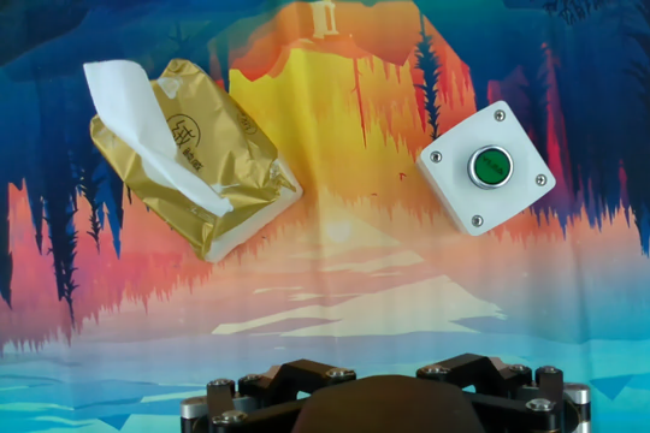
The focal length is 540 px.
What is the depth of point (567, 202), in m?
0.444
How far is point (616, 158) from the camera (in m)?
0.443
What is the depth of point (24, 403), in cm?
44.0
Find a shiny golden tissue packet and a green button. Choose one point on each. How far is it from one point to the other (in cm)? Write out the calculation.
Shiny golden tissue packet: at (225, 149), depth ≈ 38.6 cm
Green button: at (490, 167), depth ≈ 36.0 cm
Offset in the image plane ≈ 18.4 cm
Depth offset = 38.6 - 36.0 = 2.6 cm
Total distance = √(offset in the image plane² + depth offset²) = √(18.4² + 2.6²) = 18.6 cm
